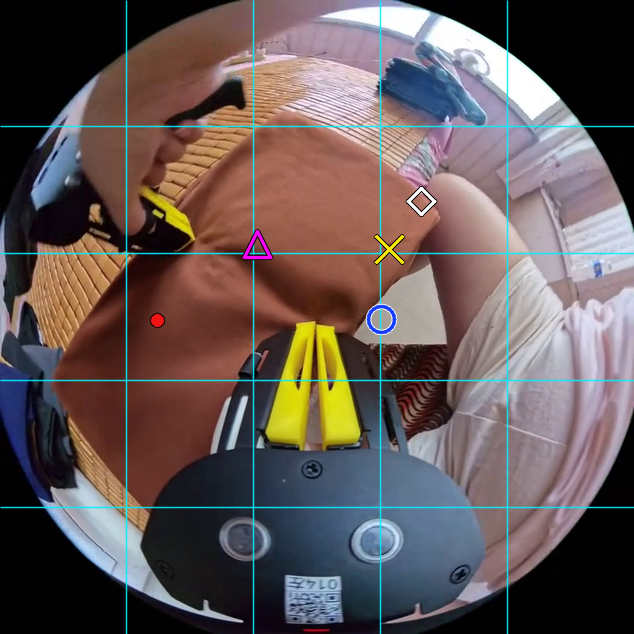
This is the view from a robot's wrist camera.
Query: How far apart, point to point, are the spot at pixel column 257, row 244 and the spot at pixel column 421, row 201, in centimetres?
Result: 30
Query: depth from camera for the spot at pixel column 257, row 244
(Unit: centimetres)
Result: 22
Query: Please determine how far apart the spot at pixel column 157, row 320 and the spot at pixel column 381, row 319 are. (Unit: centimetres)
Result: 106
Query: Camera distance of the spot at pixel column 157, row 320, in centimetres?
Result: 18
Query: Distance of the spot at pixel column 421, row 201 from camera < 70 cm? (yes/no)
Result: Yes
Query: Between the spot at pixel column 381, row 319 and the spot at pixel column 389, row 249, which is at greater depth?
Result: spot at pixel column 381, row 319
